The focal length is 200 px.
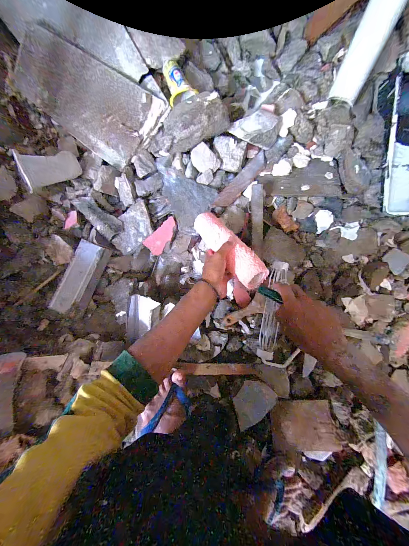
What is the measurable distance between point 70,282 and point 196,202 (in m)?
0.388

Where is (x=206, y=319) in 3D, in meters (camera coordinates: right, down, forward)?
(0.004, 0.126, 0.527)

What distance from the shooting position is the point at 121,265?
56.4 cm

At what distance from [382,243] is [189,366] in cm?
61.5

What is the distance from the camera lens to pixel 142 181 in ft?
1.796

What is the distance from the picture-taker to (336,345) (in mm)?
527

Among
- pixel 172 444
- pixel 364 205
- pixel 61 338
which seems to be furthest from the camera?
pixel 364 205

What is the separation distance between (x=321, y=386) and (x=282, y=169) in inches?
23.46

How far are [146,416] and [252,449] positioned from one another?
0.889ft

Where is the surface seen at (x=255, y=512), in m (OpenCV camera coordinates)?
(0.107, 0.505, 0.416)

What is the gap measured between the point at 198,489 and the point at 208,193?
2.231 feet

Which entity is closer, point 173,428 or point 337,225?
point 173,428

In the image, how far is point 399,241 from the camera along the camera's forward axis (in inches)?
21.48

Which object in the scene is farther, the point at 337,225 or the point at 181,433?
the point at 337,225

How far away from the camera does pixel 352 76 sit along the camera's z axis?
527 mm

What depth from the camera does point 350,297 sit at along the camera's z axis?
21.40 inches

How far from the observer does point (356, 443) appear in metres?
0.477

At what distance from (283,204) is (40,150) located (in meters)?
0.742

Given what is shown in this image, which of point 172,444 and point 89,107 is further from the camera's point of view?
point 89,107

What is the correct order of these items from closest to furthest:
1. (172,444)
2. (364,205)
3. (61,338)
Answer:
(172,444) → (61,338) → (364,205)

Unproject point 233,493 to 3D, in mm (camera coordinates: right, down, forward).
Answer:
(62, 472, 421)

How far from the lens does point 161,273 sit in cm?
55.7

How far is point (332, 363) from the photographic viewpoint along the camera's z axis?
521 mm
